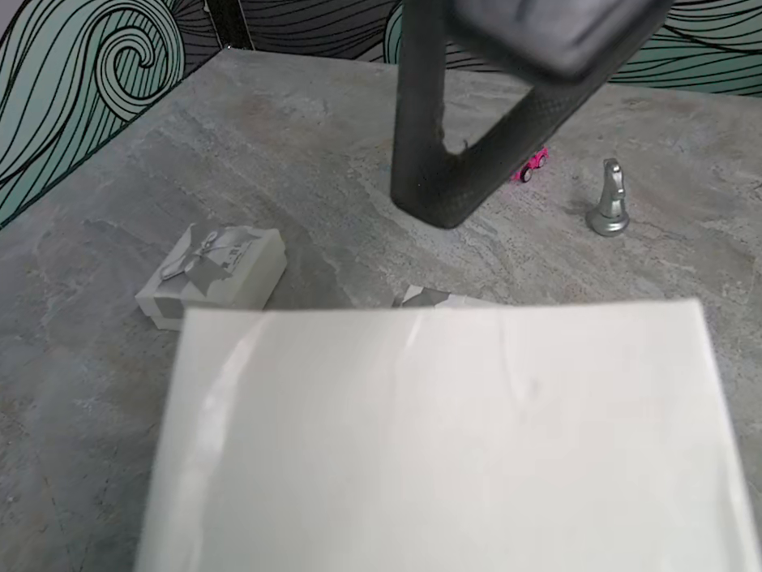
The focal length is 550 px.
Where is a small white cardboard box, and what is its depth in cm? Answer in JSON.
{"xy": [421, 460], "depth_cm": 6.2}
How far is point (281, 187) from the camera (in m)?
0.51
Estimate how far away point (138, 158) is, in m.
0.56
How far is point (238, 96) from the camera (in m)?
0.64
